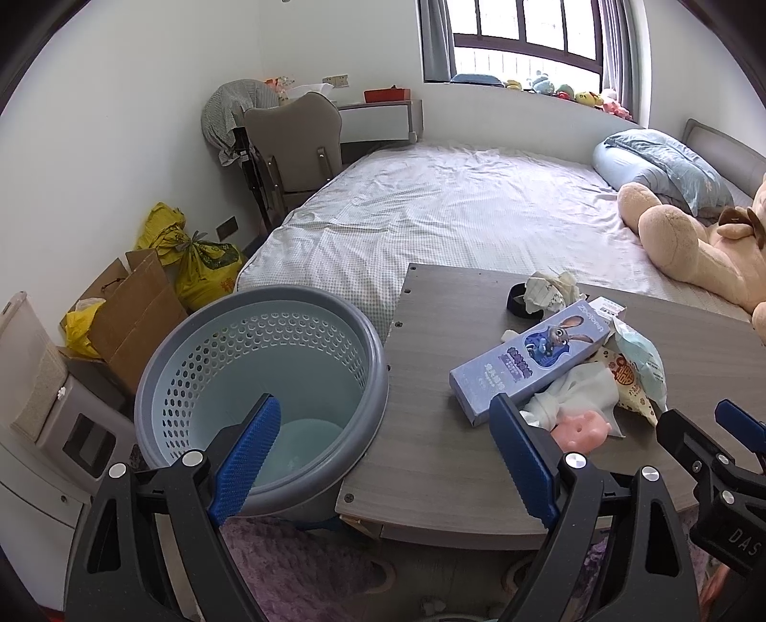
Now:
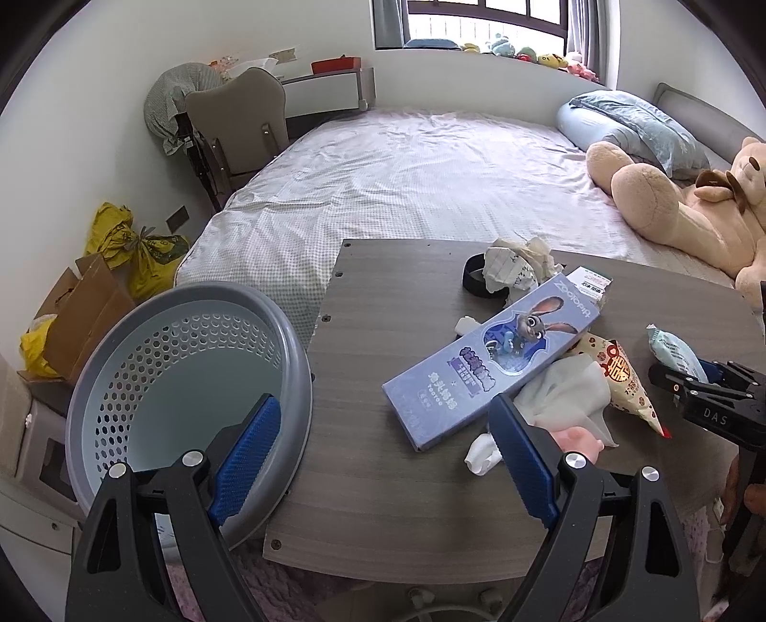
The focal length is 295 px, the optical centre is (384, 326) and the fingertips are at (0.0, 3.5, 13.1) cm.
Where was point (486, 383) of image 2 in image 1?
[526, 373]
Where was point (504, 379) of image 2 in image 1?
[538, 371]
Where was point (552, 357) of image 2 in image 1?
[573, 359]
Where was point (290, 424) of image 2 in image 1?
[372, 403]
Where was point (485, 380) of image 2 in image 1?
[525, 371]
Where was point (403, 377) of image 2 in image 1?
[466, 366]
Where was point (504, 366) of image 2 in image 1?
[539, 362]
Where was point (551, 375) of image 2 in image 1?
[572, 375]
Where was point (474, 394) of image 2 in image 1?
[517, 380]
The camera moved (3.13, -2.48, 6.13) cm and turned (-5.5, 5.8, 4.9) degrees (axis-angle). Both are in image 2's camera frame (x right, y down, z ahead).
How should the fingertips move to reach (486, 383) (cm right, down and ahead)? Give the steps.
Match in image 1: (526, 373)
Lens distortion: small
Corrected for the turn = (526, 373) rotated by (5.5, -5.8, -4.9) degrees = (492, 333)
Disparity in y = 333 - 383 = -50 px
Pixels from centre = 333 - 326 = 7 px
Depth = (focal length * move down - pixels from centre * move ahead) / disparity = (295 * (-2.48) - 7 * 6.13) / (-50) = (-731.6 - 42.91) / (-50) = -774.51 / (-50) = 15.5 cm
Right of the camera ≈ 5.7 cm
Down from the camera ≈ 3.2 cm
From the fingertips = (right, down, depth) - fingertips = (5.7, 3.2, 15.5) - (0.0, 3.5, 13.1) = (5.7, -0.3, 2.4) cm
Between the fingers? no
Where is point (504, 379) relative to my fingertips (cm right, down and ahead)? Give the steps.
Match in image 1: (538, 371)
Lens distortion: noticeable, but triangulation still works here
Corrected for the turn = (538, 371) rotated by (5.5, -5.8, -4.9) degrees = (503, 330)
Disparity in y = 330 - 379 = -49 px
Pixels from centre = 330 - 326 = 4 px
Depth = (focal length * move down - pixels from centre * move ahead) / disparity = (295 * (-2.48) - 4 * 6.13) / (-49) = (-731.6 - 24.52) / (-49) = -756.12 / (-49) = 15.4 cm
Right of the camera ≈ 6.7 cm
Down from the camera ≈ 2.9 cm
From the fingertips = (right, down, depth) - fingertips = (6.7, 2.9, 15.4) - (0.0, 3.5, 13.1) = (6.7, -0.6, 2.3) cm
Between the fingers? no
